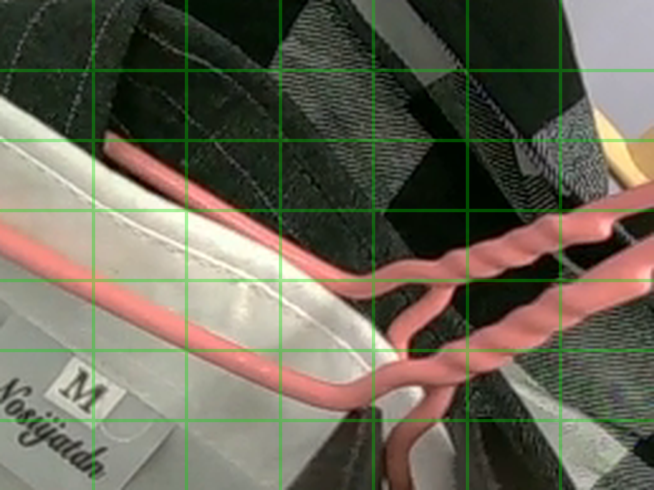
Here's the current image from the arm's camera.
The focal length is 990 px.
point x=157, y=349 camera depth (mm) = 165
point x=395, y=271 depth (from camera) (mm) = 164
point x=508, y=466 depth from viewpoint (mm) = 114
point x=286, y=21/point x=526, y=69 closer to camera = point x=526, y=69
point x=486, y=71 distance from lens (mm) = 182
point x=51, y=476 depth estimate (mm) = 177
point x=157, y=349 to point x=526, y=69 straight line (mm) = 83
